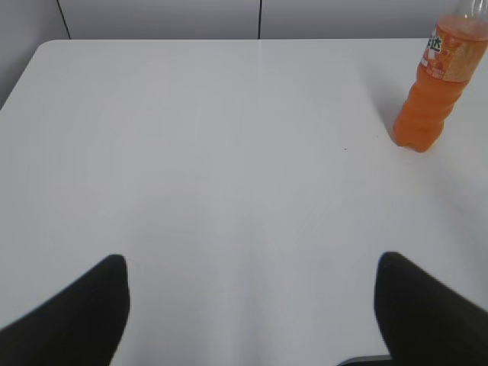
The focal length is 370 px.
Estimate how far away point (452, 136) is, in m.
0.510
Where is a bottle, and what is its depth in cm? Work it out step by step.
Location: (435, 99)
Edge pixels: (420, 60), (466, 85)
Span in pixels = sqrt((466 - 420)^2 + (85 - 60)^2) = 52 px
Actual span ≈ 5.8 cm
Distance = focal length * actual span / span in pixels = 370 * 5.8 / 52 = 41.3 cm
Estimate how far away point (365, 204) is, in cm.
42.8
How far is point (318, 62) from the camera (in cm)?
63.7
